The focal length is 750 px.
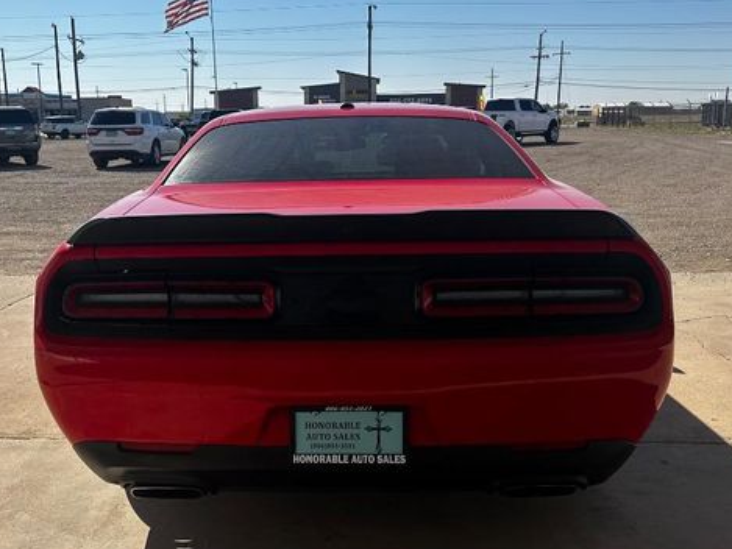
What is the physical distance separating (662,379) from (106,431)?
1621 millimetres

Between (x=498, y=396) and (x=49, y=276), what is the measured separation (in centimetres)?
135

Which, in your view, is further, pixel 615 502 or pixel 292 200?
pixel 615 502

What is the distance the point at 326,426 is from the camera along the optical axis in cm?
210

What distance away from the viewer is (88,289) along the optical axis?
213 centimetres

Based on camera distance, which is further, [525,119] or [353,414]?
[525,119]

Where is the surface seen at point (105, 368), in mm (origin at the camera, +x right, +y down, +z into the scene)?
(-740, 268, 2078)

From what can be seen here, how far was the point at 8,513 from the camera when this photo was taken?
2.88 m

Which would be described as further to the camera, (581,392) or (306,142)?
(306,142)

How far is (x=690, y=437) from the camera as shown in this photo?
11.9 feet

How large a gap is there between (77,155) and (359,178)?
29315 millimetres

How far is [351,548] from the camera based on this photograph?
2697 mm

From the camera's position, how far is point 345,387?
205 cm

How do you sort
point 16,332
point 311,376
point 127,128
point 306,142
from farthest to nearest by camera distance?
1. point 127,128
2. point 16,332
3. point 306,142
4. point 311,376

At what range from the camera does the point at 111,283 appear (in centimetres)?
212

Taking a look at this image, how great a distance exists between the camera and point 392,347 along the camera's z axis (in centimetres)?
206

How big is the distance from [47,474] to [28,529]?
0.44 metres

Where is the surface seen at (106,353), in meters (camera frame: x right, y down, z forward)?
(-0.74, 0.22, 2.08)

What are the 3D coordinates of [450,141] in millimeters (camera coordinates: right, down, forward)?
(378, -602, 3386)

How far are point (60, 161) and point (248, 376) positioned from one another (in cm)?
2570

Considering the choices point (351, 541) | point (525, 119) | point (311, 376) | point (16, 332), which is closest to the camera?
point (311, 376)

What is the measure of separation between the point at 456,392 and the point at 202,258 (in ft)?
2.64

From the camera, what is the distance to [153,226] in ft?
6.99
